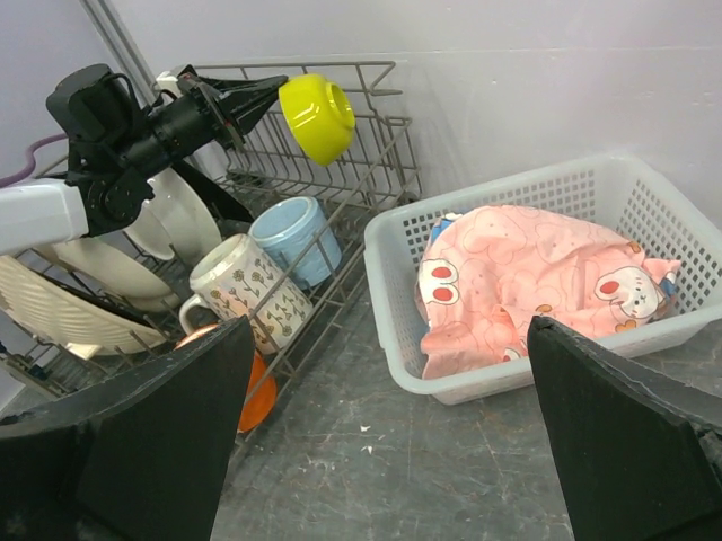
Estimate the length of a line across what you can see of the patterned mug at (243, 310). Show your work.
True span ≈ 13.0 cm
Opposite edges: (197, 264), (280, 347)
Span in pixels = √((280 - 197)² + (347 - 264)²) = 117 px
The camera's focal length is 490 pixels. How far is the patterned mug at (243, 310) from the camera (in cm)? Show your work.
Distance = focal length · true span / span in pixels = 490 · 13.0 / 117 = 54.4 cm
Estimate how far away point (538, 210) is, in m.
0.59
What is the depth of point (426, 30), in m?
0.59
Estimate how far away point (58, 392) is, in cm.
64.9
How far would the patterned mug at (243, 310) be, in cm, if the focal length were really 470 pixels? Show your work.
Distance = focal length · true span / span in pixels = 470 · 13.0 / 117 = 52.2 cm
